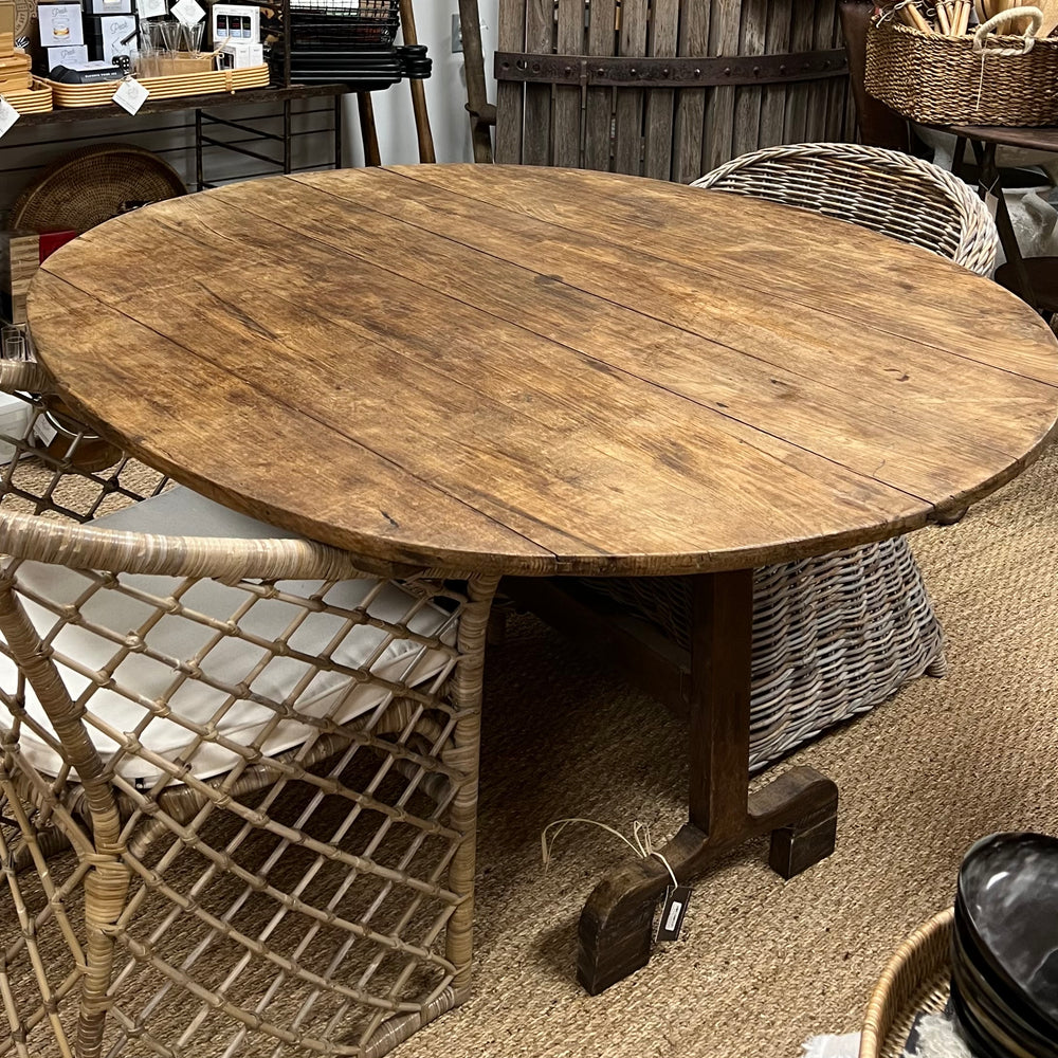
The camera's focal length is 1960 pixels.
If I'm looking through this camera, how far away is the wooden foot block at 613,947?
Close to 2.32m.

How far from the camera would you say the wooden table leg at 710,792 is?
It's 2.38m away.

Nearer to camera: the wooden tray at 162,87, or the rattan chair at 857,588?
Going with the rattan chair.

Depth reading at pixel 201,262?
That's 2.49m.

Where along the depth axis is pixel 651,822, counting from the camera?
About 2.59m.

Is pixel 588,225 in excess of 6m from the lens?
No.

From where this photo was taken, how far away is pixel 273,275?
It's roughly 2.46m from the lens.

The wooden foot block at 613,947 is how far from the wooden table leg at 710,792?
It's about 0.22m.

